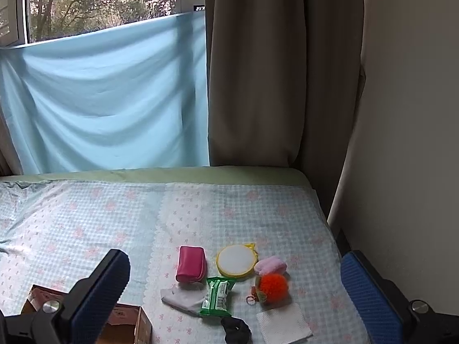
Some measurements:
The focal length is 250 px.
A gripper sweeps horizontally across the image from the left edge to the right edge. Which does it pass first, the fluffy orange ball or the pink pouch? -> the pink pouch
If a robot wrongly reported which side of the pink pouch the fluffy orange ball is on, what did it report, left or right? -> left
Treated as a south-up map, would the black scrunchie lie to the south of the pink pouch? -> no
